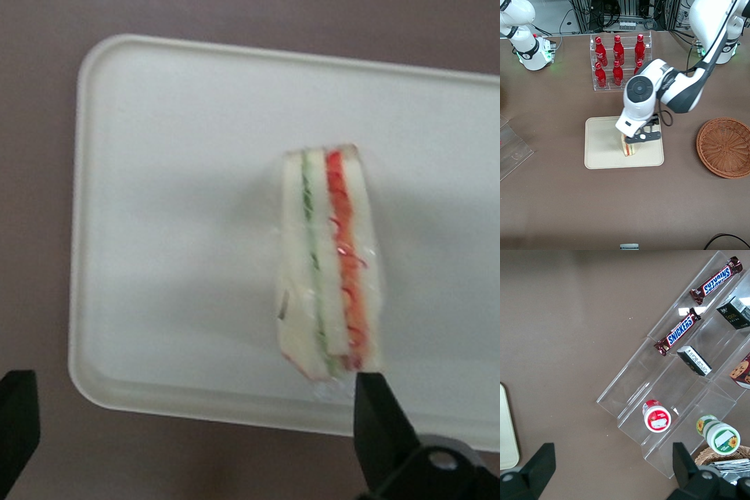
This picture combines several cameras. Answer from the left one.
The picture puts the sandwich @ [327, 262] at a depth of 31.6 centimetres.
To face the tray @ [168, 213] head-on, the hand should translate 3.6 centimetres to the left and 1.3 centimetres up.
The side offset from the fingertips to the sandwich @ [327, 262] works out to 6.4 centimetres to the right.
